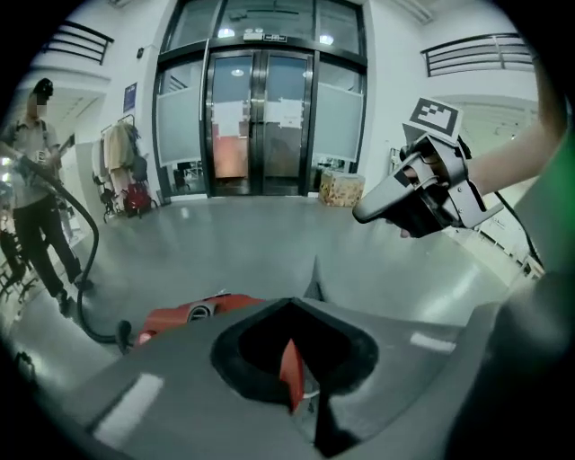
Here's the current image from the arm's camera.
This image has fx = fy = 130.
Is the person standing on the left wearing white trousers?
No, the trousers are dark.
The box at (342,190) is how far from the camera (metres)?
1.82 m
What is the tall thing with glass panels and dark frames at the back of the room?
It is a set of double doors surrounded by windows.
Nearer to camera: the spot at pixel (204,203), or the spot at pixel (412,243)?
the spot at pixel (412,243)
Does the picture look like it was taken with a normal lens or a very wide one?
A very wide, fisheye-like lens.
Tell me how far into the scene the spot at pixel (278,168) sits, measured from the camera. Use metres.
1.97 m
